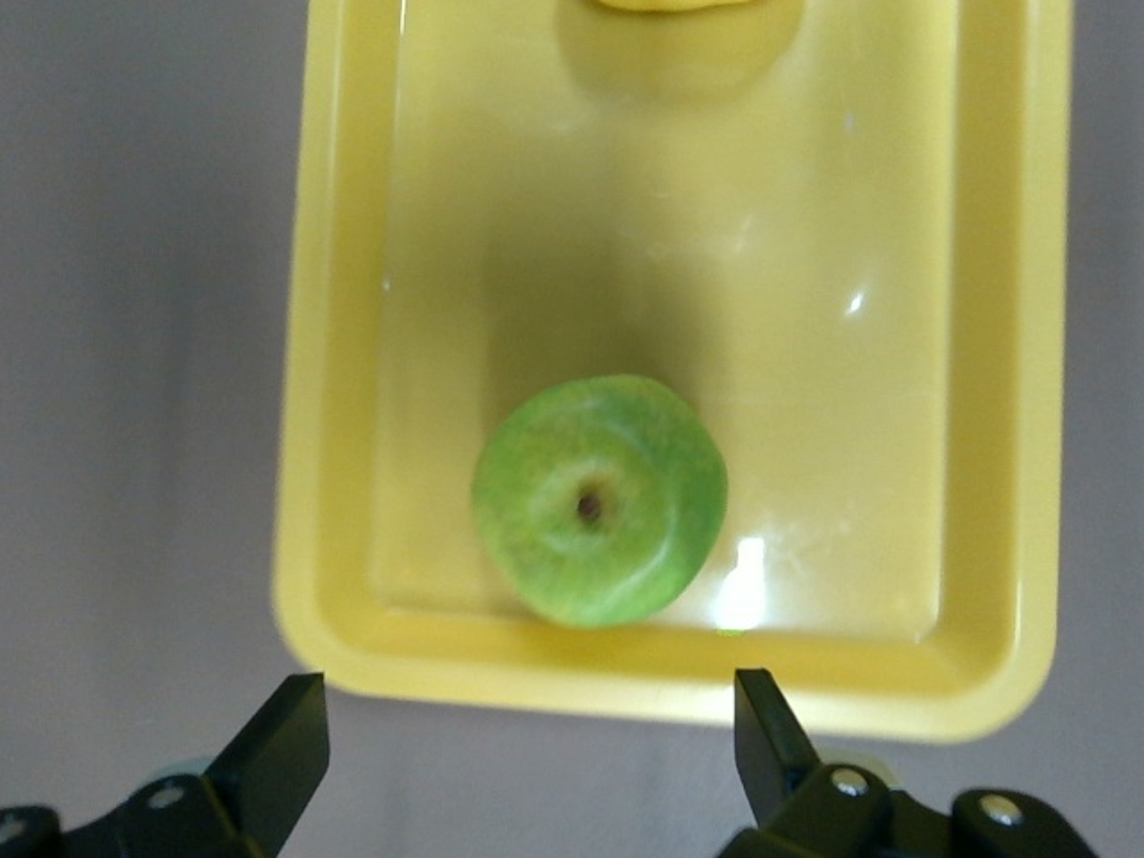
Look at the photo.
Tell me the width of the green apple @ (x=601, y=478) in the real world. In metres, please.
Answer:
0.072 m.
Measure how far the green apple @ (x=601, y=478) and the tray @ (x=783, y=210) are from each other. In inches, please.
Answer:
5.3 in.
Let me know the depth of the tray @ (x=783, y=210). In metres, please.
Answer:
0.257 m.
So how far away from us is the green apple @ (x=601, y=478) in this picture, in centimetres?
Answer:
19.2 cm.
